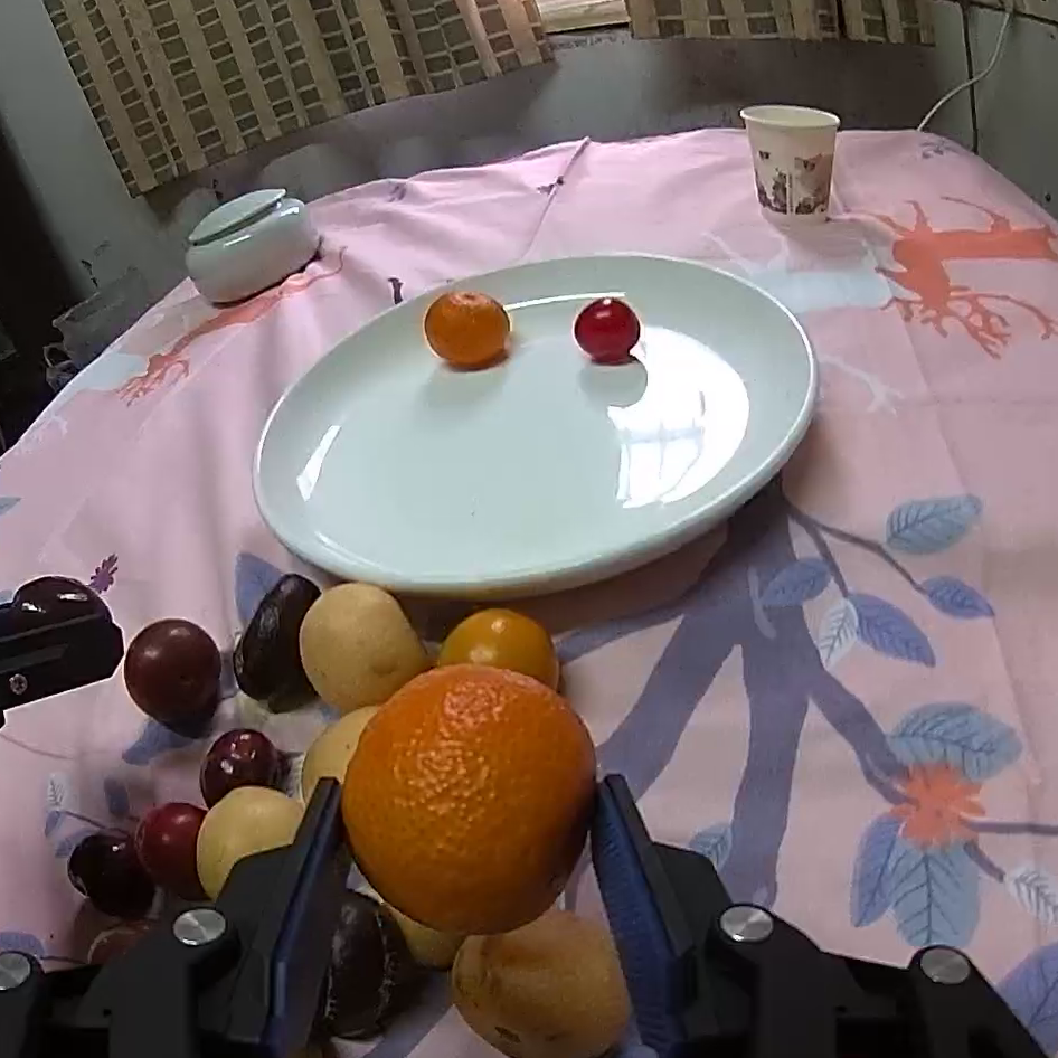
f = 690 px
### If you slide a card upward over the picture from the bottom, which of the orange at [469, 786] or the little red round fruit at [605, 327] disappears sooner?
the orange

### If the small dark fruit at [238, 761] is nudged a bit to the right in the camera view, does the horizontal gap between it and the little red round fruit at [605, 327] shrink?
yes

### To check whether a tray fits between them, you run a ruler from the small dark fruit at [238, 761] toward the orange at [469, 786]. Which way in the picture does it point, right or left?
right

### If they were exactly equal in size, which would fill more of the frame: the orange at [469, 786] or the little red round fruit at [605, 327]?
the orange

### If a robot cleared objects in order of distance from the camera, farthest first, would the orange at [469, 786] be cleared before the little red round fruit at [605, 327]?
no

